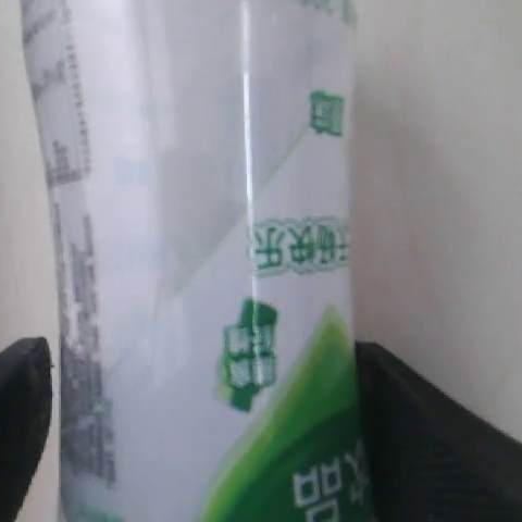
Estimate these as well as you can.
Depth aside, aligning with the bottle at <200, 273> needs a move of 0.001 m to the left and 0.039 m up.
